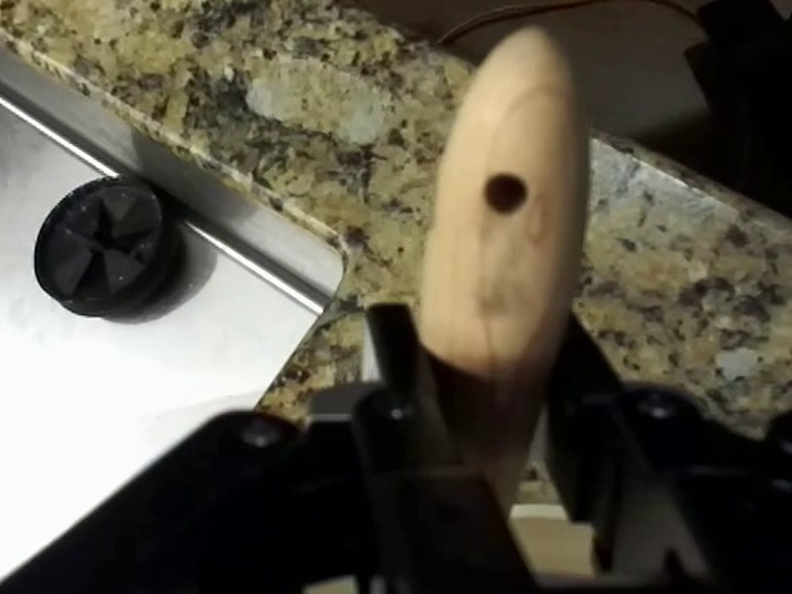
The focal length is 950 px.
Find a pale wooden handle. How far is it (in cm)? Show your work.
Position in the image: (511, 188)
Opposite edges: (470, 450), (540, 31)
Size in the image = √((540 - 470)² + (450 - 31)²) = 425 px
Real size ≈ 6.6 cm
Distance = focal length × real size / size in the image = 950 × 6.6 / 425 = 14.8 cm
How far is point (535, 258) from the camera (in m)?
0.136
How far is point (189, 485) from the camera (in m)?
0.113
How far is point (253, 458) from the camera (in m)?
0.120
